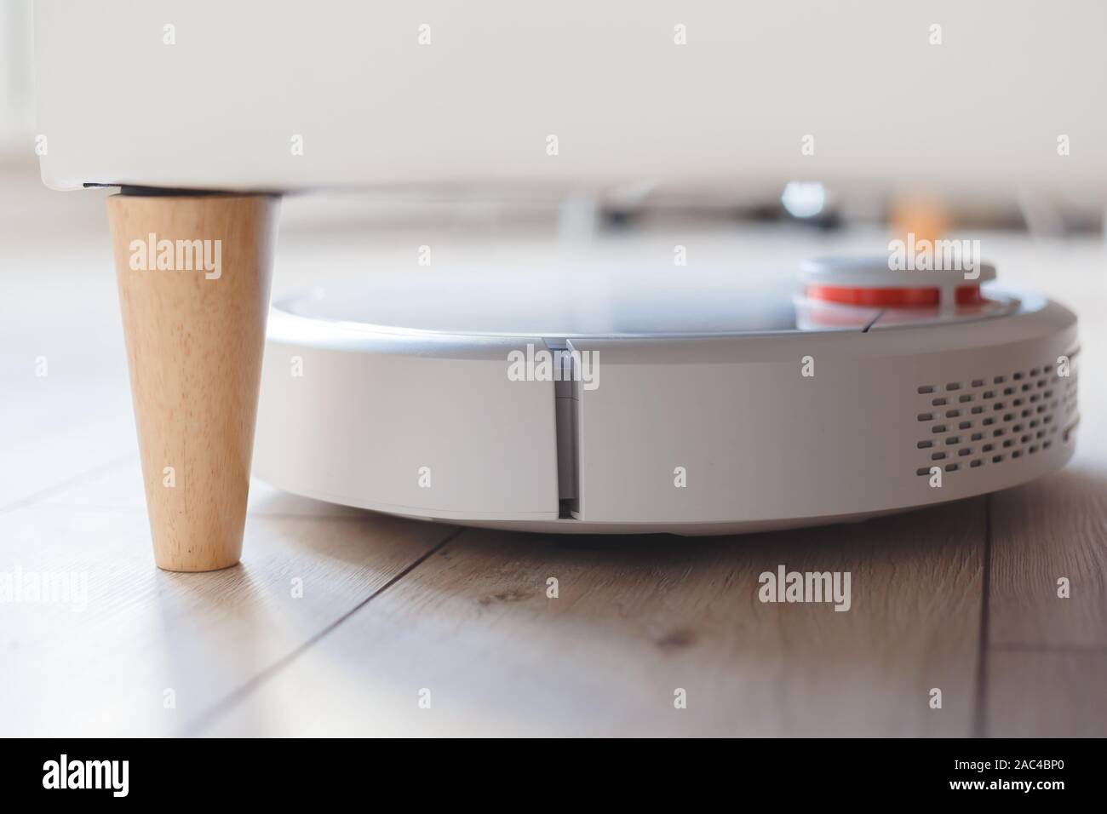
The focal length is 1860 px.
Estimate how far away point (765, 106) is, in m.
0.615
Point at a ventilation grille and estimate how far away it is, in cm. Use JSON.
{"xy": [995, 418], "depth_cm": 78.0}
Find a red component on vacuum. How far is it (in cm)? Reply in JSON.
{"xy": [891, 295], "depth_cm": 85.5}
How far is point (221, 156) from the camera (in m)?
0.667
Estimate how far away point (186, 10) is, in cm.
65.6
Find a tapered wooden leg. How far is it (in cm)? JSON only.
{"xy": [195, 361], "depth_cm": 72.4}
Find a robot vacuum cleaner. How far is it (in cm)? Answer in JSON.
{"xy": [664, 395], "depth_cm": 72.3}
